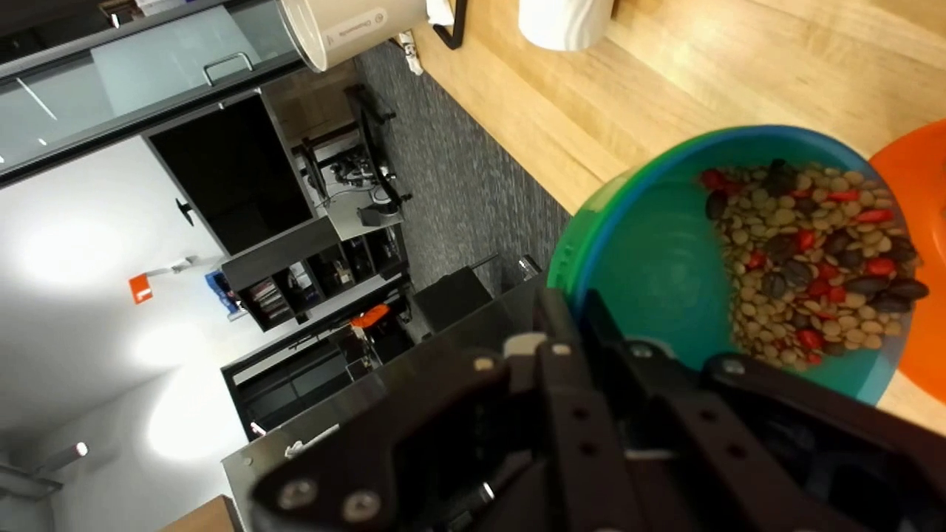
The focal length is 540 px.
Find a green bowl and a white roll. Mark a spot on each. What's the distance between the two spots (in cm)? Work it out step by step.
Green bowl: pixel (638, 252), depth ≈ 19.8 cm
White roll: pixel (563, 24), depth ≈ 29.7 cm
Offset across the image ≈ 12.8 cm
Depth offset = 29.7 − 19.8 = 9.9 cm
Total distance = √(offset across the image² + depth offset²) = √(12.8² + 9.9²) = 16.2 cm
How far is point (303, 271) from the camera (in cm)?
445.4
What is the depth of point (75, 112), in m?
3.00
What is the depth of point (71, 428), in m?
4.81
